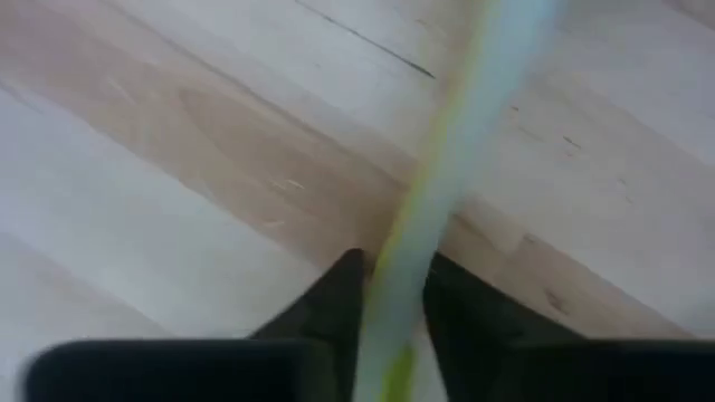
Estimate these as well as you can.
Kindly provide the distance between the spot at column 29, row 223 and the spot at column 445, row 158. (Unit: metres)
~0.125 m
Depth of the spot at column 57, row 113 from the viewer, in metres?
Around 0.105 m.
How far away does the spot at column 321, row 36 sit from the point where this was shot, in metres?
The camera is 0.102 m from the spot at column 321, row 36.
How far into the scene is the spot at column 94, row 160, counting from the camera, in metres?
Roughly 0.107 m.
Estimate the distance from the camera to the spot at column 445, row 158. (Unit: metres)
I'd say 0.101 m.
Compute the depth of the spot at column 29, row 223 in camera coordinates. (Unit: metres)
Looks like 0.109 m.
